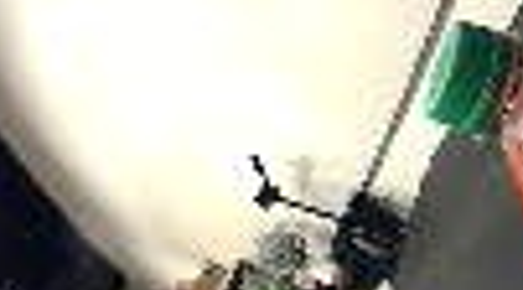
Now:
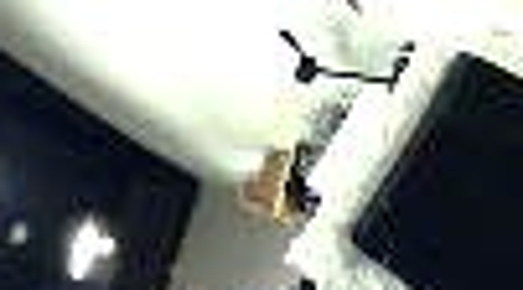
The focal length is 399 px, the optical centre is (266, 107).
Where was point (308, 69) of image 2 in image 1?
[269, 196]
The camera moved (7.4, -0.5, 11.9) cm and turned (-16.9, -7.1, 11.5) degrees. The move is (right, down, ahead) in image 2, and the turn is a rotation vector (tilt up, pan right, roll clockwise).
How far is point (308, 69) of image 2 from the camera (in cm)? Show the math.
In image 1: (269, 196)
Lens distortion: small
Without the rotation = (269, 196) rotated by (16.9, 7.1, -11.5) degrees = (324, 70)
Shift in x = 324 - 308 = 16 px
Pixels from centre = 324 - 266 = 58 px
Depth = (focal length · move right - pixels from centre · move ahead) / shift = (399 · 7.4 - 58 · 11.9) / 16 = (2952.6 - 690.2) / 16 = 2262.4 / 16 = 141.4 cm
